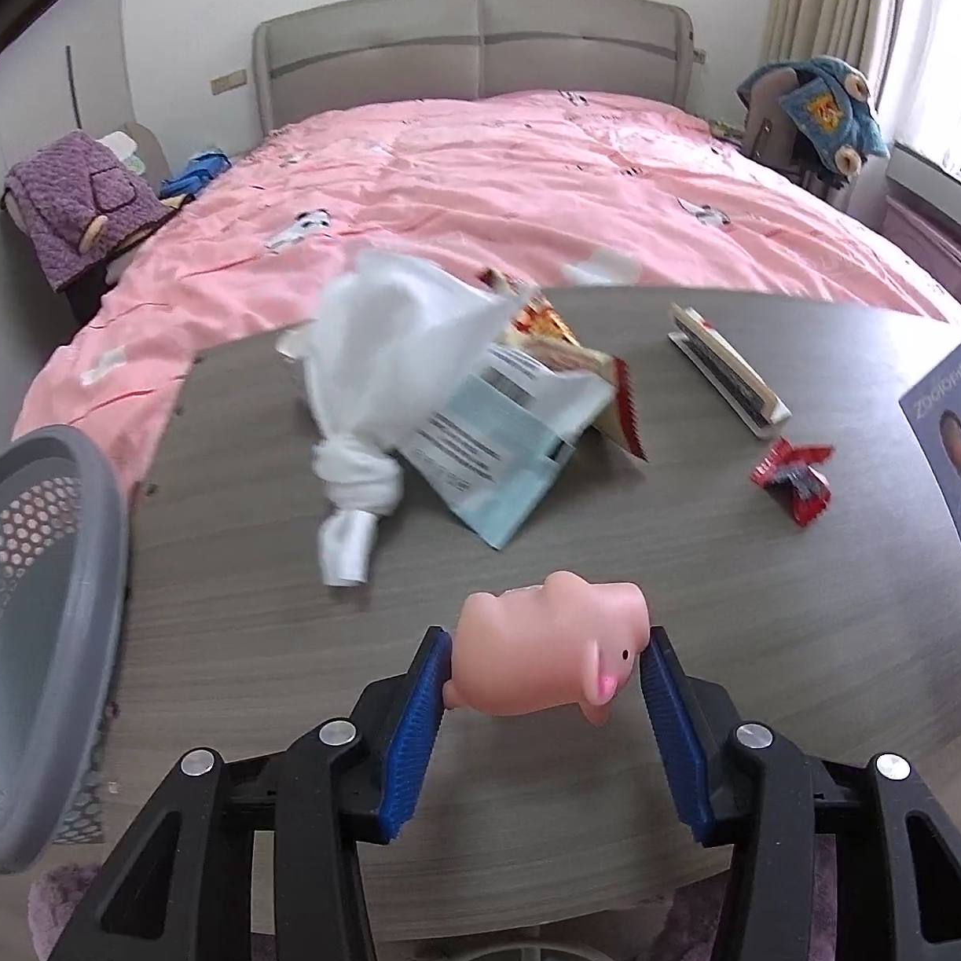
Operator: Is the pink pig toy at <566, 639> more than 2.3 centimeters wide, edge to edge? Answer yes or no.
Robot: yes
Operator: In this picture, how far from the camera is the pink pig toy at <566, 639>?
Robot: Roughly 9.9 centimeters.
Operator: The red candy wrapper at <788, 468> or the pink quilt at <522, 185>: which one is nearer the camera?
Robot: The red candy wrapper is nearer the lens.
